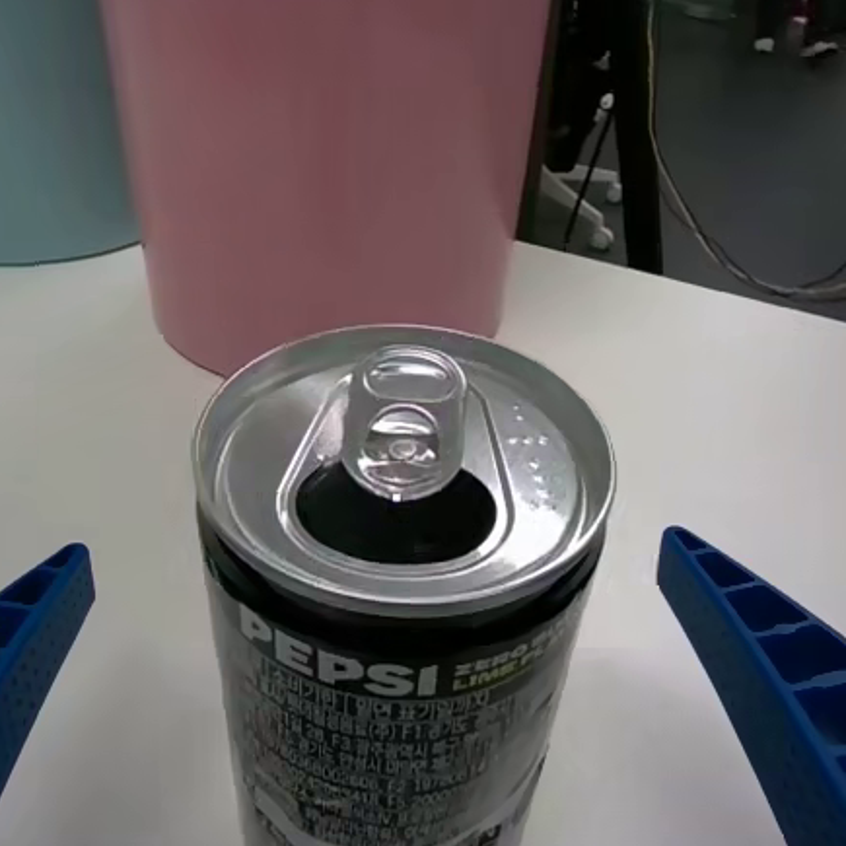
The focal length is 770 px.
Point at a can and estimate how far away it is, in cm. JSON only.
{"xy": [399, 580], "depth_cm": 8.0}
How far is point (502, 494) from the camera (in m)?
0.091
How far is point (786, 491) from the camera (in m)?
0.237
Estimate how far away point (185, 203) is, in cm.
24.5
